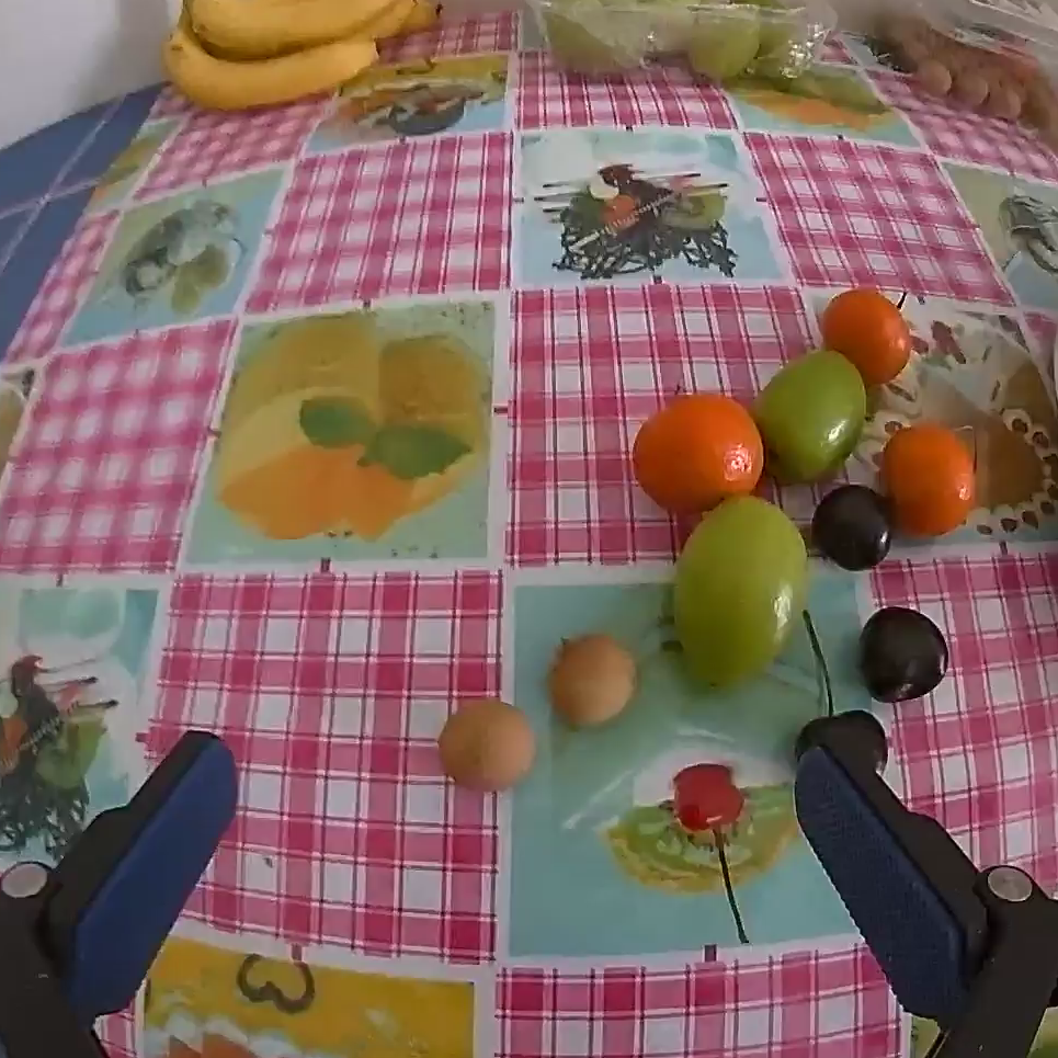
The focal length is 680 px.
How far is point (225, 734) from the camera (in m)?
0.200
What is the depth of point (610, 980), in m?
0.158
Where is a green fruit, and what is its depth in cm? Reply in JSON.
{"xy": [739, 566], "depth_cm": 17.4}
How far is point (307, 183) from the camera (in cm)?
31.3
